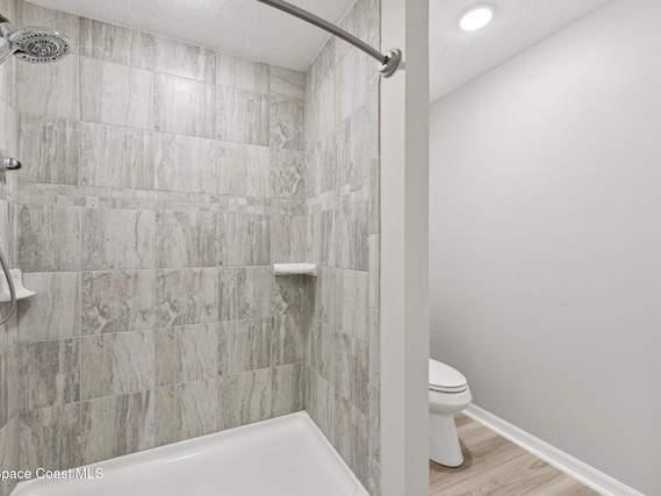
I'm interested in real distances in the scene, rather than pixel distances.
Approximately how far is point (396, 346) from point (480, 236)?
60.2 inches

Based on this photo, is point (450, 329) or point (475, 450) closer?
point (475, 450)

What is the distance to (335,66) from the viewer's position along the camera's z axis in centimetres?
150

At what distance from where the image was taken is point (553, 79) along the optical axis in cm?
182

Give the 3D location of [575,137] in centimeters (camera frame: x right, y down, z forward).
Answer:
(134, -61, 173)

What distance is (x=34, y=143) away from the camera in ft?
4.16

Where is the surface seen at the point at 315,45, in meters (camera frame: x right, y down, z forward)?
(-0.09, -1.08, 1.62)

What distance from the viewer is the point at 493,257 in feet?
7.07

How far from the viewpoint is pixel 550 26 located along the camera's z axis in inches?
69.4

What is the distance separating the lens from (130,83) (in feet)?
4.70

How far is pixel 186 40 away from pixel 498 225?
2184 millimetres

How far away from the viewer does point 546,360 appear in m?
1.85

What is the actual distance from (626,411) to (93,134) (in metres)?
2.86

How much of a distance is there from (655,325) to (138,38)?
280 cm

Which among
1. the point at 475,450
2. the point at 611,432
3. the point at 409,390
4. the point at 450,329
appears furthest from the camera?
the point at 450,329

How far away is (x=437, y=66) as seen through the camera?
2.14 metres

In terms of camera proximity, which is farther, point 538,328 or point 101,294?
point 538,328

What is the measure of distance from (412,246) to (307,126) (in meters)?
1.13

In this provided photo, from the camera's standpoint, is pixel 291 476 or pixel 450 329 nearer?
pixel 291 476

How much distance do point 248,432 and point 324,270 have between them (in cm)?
98

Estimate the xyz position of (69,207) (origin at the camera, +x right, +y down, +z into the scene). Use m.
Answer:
(-1.19, -0.18, 1.32)

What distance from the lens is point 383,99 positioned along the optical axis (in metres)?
1.13

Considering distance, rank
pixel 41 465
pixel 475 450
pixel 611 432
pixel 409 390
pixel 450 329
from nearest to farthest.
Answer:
pixel 409 390 < pixel 41 465 < pixel 611 432 < pixel 475 450 < pixel 450 329
